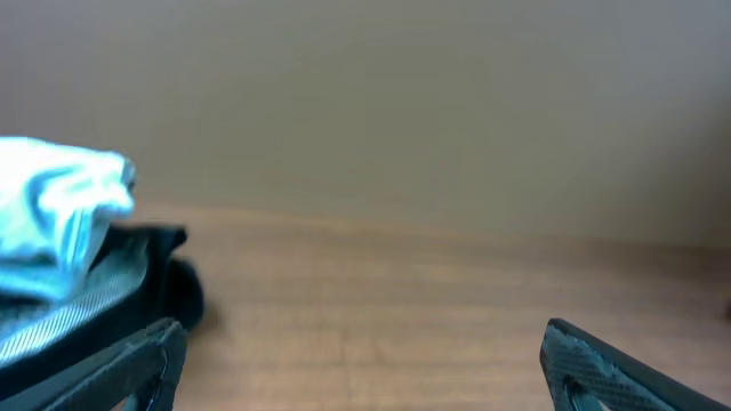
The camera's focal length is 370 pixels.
The axial distance from the jaws to the black fabric at [168, 296] is one hundred eighty-one millimetres.
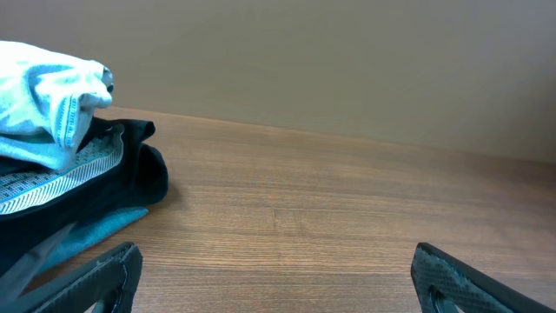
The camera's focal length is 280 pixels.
The axial distance from the jaws to the black garment at [132, 186] is one hundred eighty-eight millimetres.
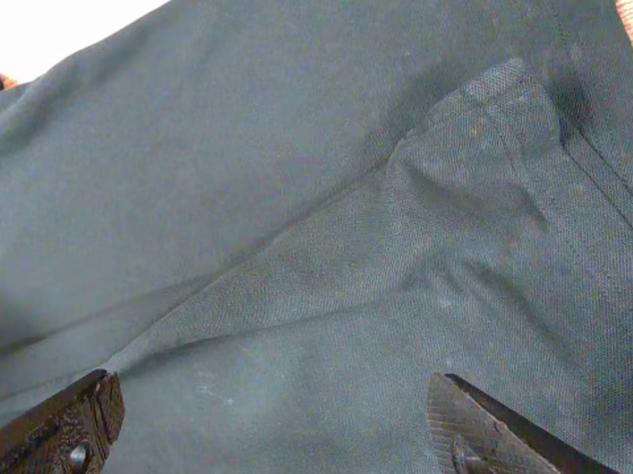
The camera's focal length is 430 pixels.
The axial distance from the jaws to the fabric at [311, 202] is one hundred twenty-nine millimetres.
